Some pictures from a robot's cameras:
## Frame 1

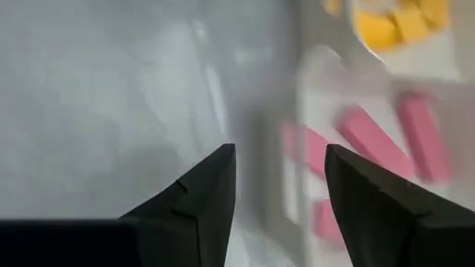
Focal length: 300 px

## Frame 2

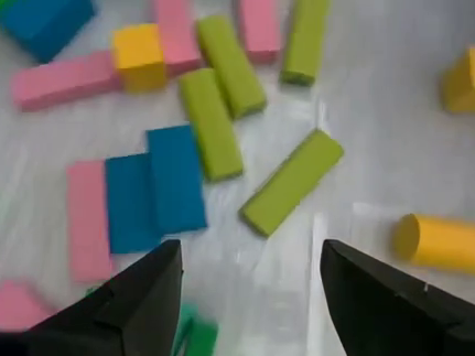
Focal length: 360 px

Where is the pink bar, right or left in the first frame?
right
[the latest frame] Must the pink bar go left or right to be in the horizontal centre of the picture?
right
